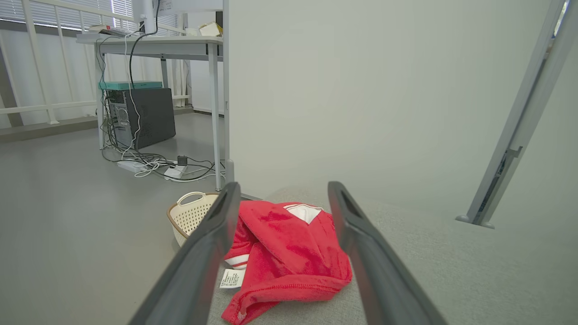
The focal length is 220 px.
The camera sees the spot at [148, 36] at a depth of 112.0 centimetres.
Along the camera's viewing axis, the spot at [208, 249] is 6.9 centimetres out.
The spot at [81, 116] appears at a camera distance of 229.9 centimetres.
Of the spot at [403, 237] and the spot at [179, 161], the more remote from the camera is the spot at [179, 161].
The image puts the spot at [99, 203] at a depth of 108.3 centimetres.
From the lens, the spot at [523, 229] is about 68.0 centimetres away.
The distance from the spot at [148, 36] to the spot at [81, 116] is 192.3 centimetres.
